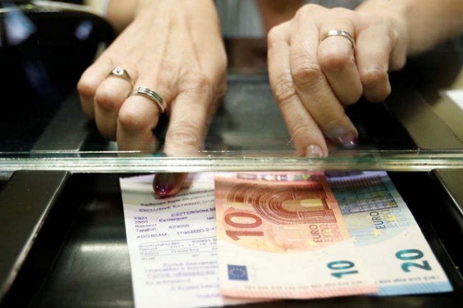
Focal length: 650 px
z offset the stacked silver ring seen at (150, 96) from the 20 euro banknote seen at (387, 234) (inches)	2.1
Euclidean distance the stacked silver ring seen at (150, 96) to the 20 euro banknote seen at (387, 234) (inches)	5.5
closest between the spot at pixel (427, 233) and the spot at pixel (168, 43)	spot at pixel (427, 233)
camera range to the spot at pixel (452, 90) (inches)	14.1
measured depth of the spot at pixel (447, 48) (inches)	15.2
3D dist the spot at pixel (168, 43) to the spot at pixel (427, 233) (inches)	7.4
